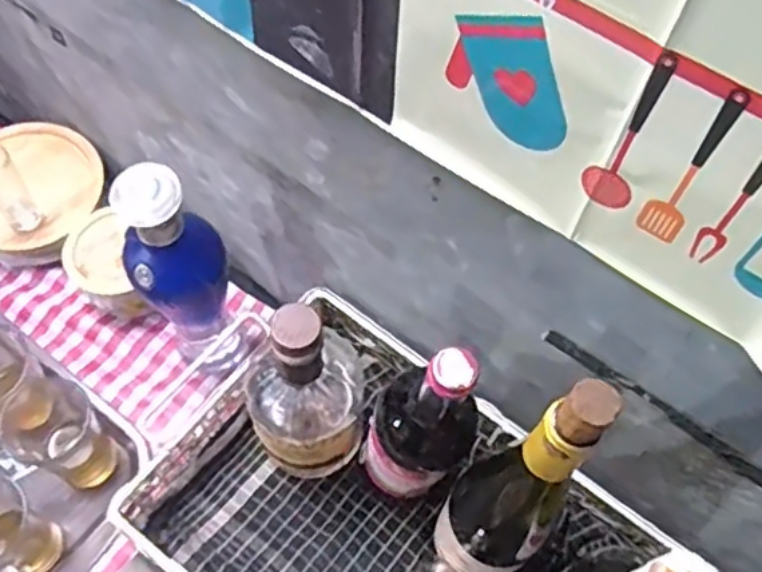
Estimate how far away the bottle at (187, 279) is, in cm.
66.0
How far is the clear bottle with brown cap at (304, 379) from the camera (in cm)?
58.9
